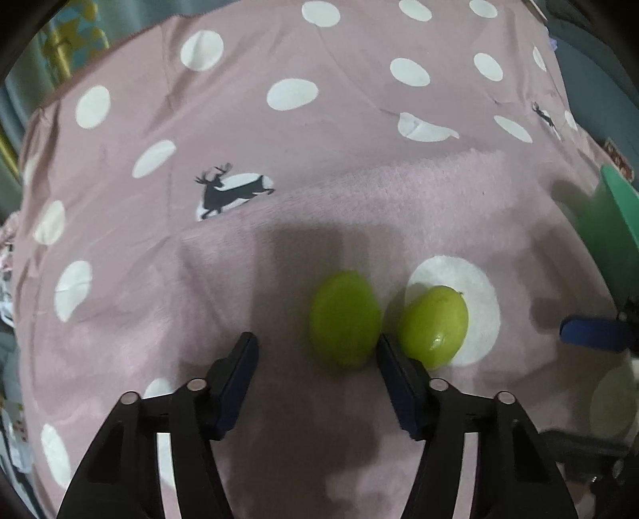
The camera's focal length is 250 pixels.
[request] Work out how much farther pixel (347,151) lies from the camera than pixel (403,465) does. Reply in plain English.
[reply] 0.111 metres more distance.
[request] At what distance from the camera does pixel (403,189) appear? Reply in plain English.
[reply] 0.149 metres.
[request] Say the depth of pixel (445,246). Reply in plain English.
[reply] Roughly 0.148 metres from the viewpoint.
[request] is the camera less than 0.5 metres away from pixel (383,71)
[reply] yes
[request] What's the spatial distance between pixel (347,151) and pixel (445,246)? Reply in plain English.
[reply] roughly 0.124 metres
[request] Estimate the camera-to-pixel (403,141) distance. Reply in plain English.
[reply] I'd say 0.197 metres.
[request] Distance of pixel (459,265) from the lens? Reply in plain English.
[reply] It's roughly 0.143 metres from the lens.
